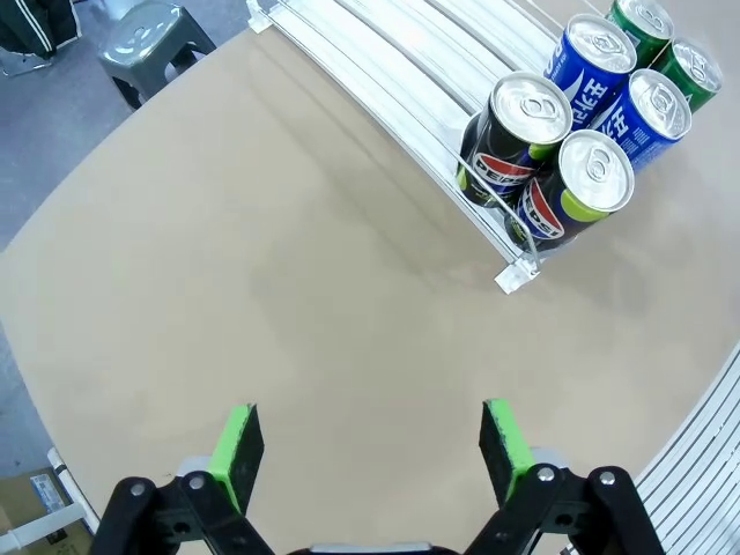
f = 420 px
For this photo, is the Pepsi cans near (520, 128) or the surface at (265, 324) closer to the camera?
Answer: Pepsi cans near (520, 128)
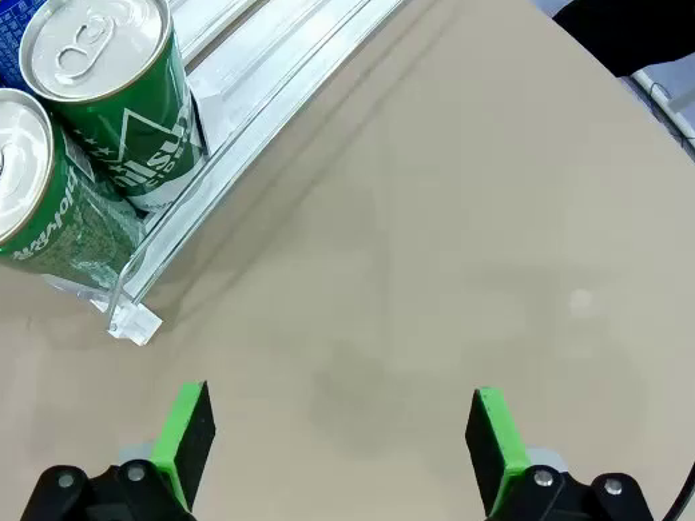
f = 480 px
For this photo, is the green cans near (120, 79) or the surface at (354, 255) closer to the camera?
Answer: green cans near (120, 79)
